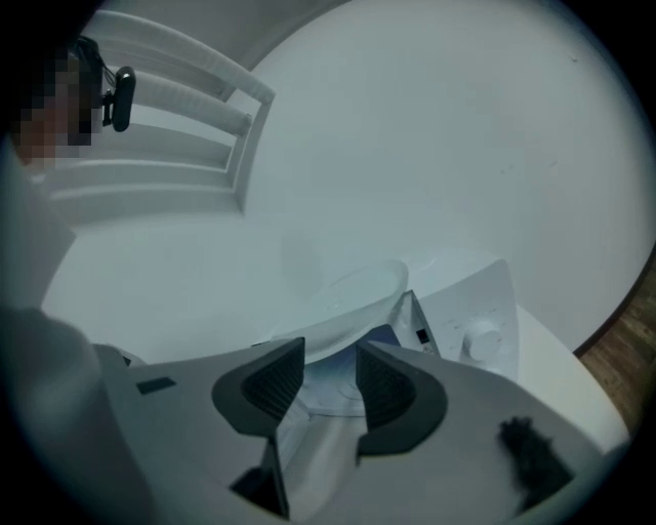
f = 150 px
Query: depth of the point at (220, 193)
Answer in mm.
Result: 812
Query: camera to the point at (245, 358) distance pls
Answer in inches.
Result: 2.6
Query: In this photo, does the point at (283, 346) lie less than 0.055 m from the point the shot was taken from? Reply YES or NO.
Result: NO
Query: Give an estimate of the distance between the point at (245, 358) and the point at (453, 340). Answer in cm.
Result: 18.7
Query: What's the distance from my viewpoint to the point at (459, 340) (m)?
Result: 0.123
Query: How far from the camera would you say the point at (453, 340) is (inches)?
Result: 4.9
